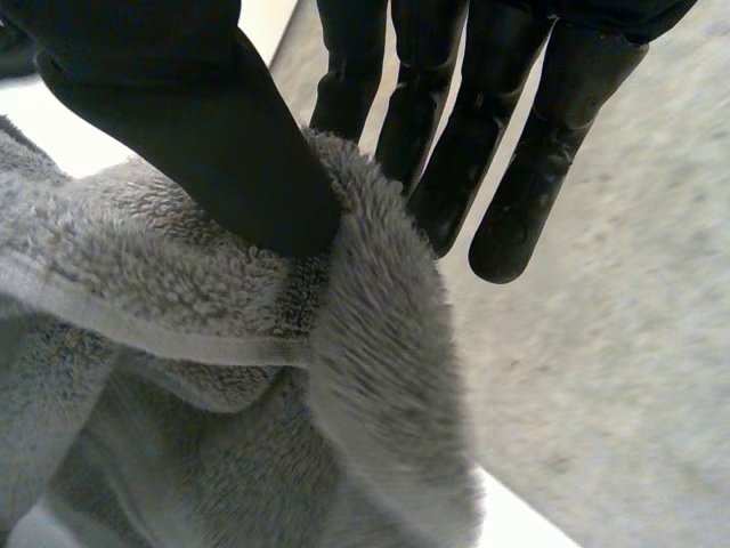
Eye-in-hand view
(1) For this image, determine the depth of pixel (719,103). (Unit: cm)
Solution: approximately 52.3 centimetres
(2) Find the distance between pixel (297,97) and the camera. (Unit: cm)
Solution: approximately 85.7 centimetres
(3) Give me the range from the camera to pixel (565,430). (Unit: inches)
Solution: approximately 22.9 inches
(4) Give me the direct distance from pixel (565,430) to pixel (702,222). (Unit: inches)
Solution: approximately 12.0 inches
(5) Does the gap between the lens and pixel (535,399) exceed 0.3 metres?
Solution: yep
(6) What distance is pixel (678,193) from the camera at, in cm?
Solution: approximately 53.7 centimetres
